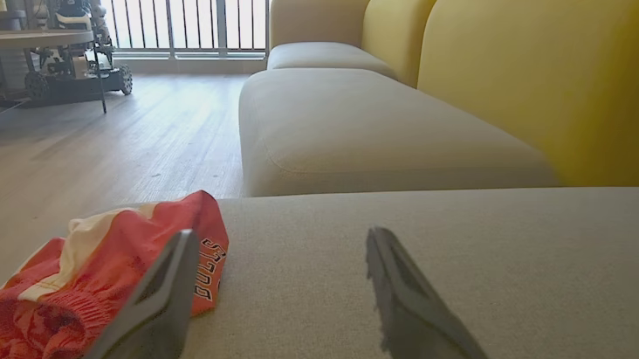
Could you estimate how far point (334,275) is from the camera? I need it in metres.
0.37
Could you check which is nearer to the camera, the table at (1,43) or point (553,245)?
point (553,245)
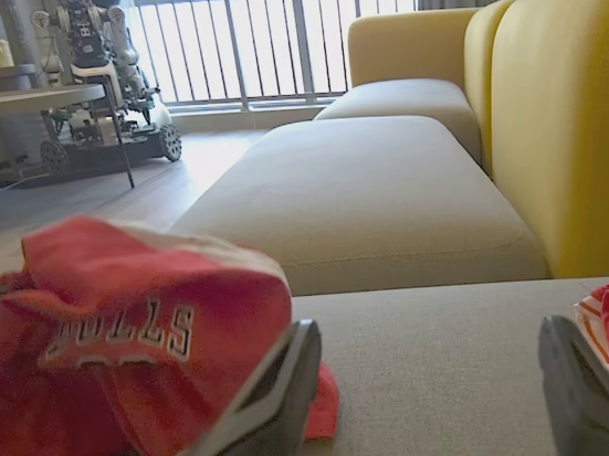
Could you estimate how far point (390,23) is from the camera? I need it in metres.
2.96
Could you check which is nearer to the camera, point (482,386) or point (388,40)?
point (482,386)
